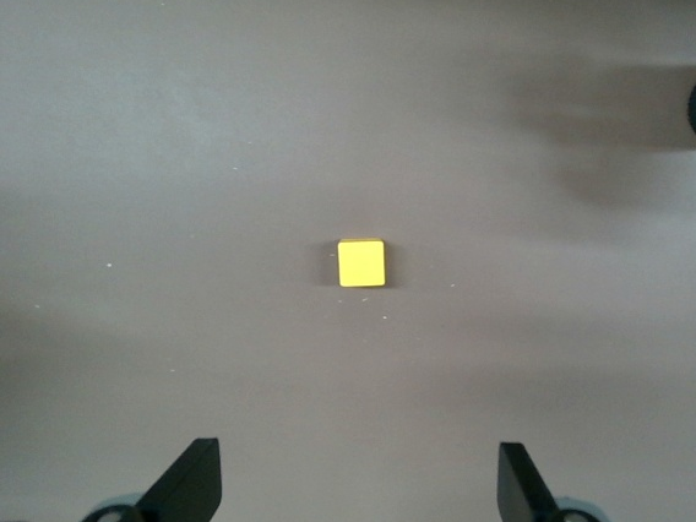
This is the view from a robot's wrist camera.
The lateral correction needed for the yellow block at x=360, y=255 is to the left.
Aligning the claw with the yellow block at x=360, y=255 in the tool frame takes 2.4 cm to the left and 4.6 cm up.
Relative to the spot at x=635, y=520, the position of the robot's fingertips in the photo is higher.
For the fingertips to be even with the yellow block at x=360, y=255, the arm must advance 37.3 cm.
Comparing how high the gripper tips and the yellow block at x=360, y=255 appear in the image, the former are lower.
